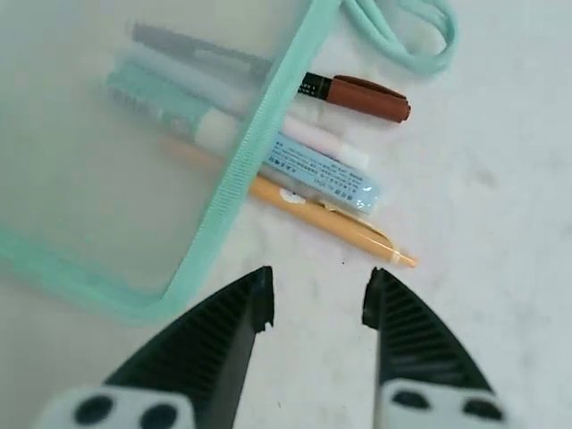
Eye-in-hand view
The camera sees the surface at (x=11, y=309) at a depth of 21.7 cm.
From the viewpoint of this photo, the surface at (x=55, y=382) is 21.8 cm away.
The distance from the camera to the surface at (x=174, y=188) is 21.4 cm.
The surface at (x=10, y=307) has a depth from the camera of 21.7 cm.
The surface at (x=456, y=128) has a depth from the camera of 21.2 cm.
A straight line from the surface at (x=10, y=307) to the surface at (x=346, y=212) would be 18.7 cm long.
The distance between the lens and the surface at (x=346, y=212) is 20.9 cm.
